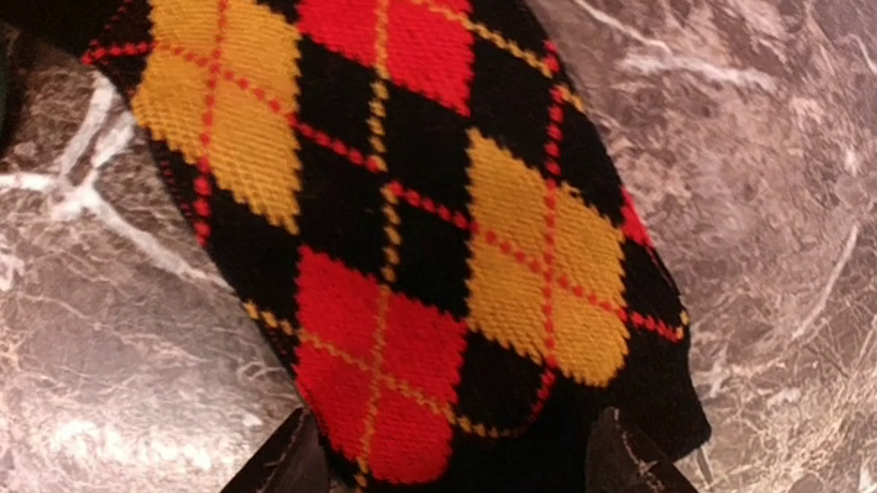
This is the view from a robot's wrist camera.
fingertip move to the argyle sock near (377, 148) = Left: 14 mm, up: 60 mm and forward: 21 mm.
